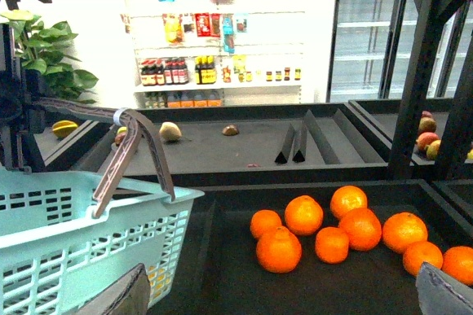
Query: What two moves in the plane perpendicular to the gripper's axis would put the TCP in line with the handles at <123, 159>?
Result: Left 138 mm / down 62 mm.
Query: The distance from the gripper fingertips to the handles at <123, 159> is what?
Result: Roughly 277 mm.
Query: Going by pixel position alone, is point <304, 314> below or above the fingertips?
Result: Below.
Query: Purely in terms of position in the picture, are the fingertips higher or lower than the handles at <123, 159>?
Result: Lower.
